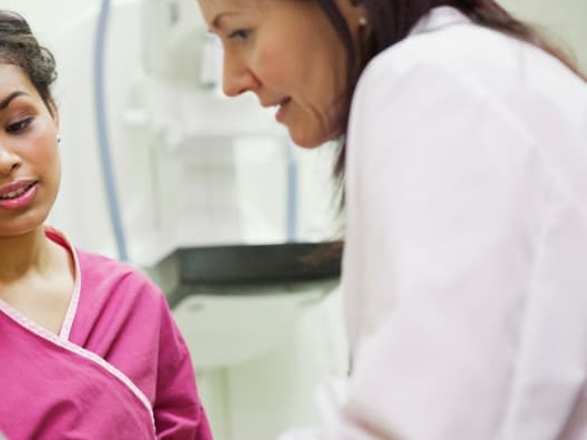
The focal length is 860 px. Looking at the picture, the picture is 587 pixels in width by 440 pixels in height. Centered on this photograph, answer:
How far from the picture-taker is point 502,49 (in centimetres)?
72

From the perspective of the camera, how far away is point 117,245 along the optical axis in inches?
67.5

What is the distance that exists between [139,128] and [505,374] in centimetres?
125

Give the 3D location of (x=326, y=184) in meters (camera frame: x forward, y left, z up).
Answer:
(1.88, -0.07, 0.08)

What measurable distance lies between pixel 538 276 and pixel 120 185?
1245 mm

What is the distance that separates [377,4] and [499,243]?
0.28 meters

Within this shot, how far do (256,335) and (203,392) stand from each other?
9.1 inches

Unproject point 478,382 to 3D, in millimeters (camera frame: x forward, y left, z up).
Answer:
(593, -123, -109)

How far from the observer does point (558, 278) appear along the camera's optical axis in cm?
62

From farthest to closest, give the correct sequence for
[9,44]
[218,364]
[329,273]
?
[218,364] → [329,273] → [9,44]

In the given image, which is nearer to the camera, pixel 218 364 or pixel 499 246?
pixel 499 246

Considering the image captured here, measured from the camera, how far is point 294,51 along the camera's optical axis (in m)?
0.83

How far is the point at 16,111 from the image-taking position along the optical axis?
95cm

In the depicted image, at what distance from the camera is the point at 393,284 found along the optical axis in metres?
0.62

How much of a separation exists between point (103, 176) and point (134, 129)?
0.12 metres

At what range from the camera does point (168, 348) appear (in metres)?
1.08

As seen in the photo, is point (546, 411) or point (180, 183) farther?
point (180, 183)

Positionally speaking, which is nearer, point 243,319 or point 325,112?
point 325,112

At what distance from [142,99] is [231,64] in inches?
33.9

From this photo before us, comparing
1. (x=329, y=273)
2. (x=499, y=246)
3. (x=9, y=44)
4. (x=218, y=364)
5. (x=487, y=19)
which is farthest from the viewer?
(x=218, y=364)

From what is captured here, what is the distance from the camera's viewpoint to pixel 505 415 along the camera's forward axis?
1.98ft

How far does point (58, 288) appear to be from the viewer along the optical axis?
1.03 meters

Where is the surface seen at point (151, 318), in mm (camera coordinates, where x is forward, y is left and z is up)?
(1045, 174, -121)
